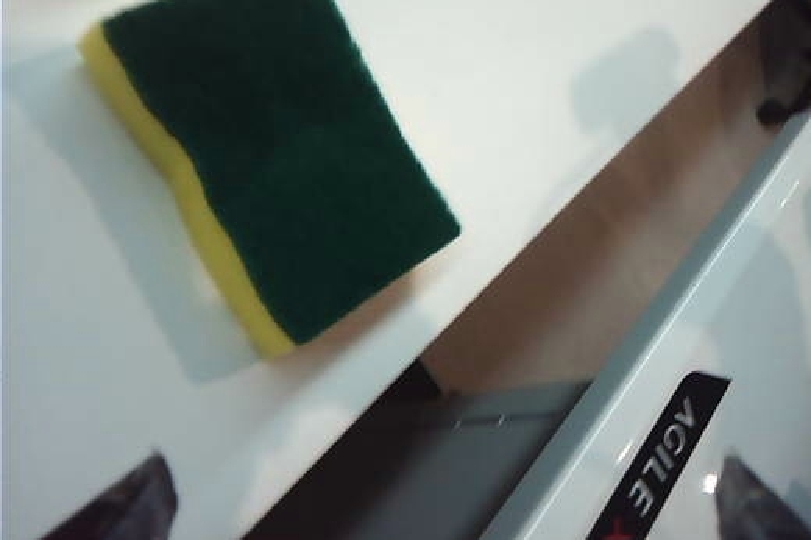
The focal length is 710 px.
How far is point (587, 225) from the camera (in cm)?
139.6
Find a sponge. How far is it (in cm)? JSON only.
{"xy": [240, 83], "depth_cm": 20.0}
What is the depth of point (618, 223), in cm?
145.6
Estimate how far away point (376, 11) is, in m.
0.271
